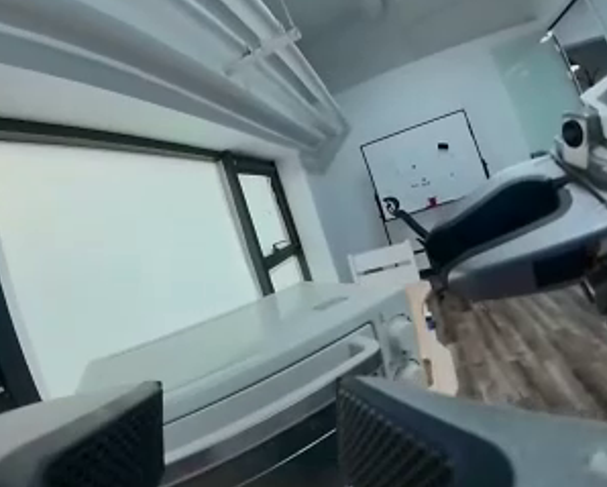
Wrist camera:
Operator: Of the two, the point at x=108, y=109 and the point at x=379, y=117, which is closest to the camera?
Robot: The point at x=108, y=109
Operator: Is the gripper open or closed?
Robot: Open
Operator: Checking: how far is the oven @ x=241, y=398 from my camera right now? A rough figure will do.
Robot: 0.3 m
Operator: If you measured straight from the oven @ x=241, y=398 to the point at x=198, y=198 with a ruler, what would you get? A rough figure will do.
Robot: 1.7 m
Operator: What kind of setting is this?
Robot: An indoor room with a whiteboard and wood-look floor
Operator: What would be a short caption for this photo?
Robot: Gripper facing a white oven-like appliance
